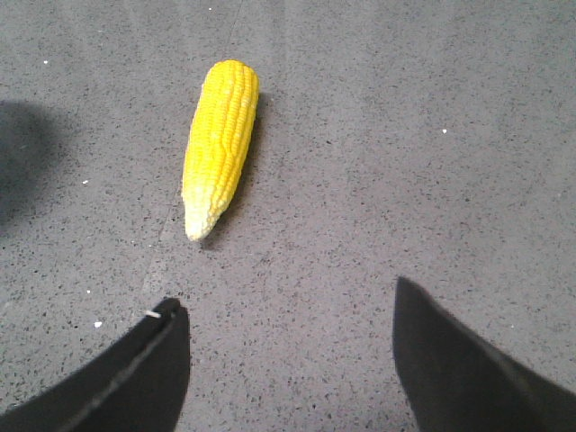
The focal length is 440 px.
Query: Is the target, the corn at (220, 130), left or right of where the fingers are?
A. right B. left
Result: B. left
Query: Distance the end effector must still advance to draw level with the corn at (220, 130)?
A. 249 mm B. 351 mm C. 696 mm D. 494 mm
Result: A. 249 mm
